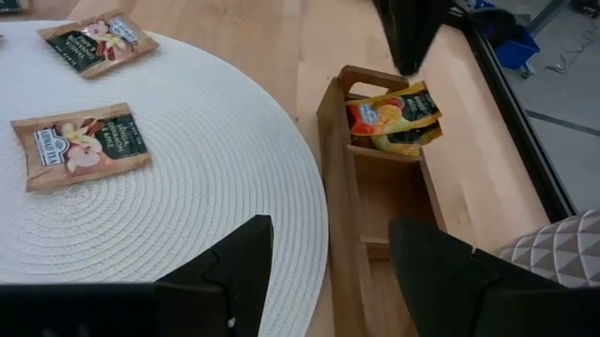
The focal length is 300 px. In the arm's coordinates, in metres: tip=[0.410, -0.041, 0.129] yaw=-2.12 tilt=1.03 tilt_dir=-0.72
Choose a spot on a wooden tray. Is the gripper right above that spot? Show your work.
Wooden tray: at (342, 187)
Spot straight below the gripper: (265, 304)
Offset right in the picture ≈ 0.049 m
Offset up in the picture ≈ 0.083 m
Picture right, in the arm's axes = (cos(yaw), sin(yaw)) = (cos(-2.12), sin(-2.12)) = (-0.522, -0.853)
Picture up, in the arm's axes = (-sin(yaw), cos(yaw)) = (0.853, -0.522)
Move = offset right * picture right + offset up * picture up = 0.049 * (-0.522, -0.853) + 0.083 * (0.853, -0.522) = (0.045, -0.085) m
Target = tip + move = (0.410, -0.041) + (0.045, -0.085) = (0.455, -0.126) m
Length of the move = sqrt(0.045^2 + (-0.085)^2) = 0.096 m
Lined up (within 0.02 m)? 0.096 >= 0.02, so no
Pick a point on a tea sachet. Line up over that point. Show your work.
Tea sachet: at (394, 117)
Spot straight below the gripper: (265, 304)
Offset right in the picture ≈ 0.087 m
Offset up in the picture ≈ 0.140 m
Picture right, in the arm's axes = (cos(yaw), sin(yaw)) = (cos(-2.12), sin(-2.12)) = (-0.522, -0.853)
Picture up, in the arm's axes = (-sin(yaw), cos(yaw)) = (0.853, -0.522)
Move = offset right * picture right + offset up * picture up = 0.087 * (-0.522, -0.853) + 0.140 * (0.853, -0.522) = (0.074, -0.147) m
Target = tip + move = (0.410, -0.041) + (0.074, -0.147) = (0.484, -0.188) m
Length of the move = sqrt(0.074^2 + (-0.147)^2) = 0.165 m
Lined up to begin with (within 0.02 m)? 0.165 >= 0.02, so no
